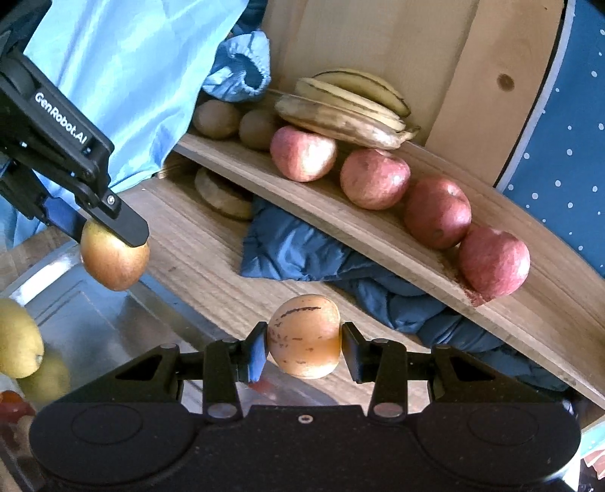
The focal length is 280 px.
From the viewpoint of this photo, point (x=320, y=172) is 26.5 cm away.
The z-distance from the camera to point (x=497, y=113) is 20.9 cm.
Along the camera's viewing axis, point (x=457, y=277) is 22.9 cm out.
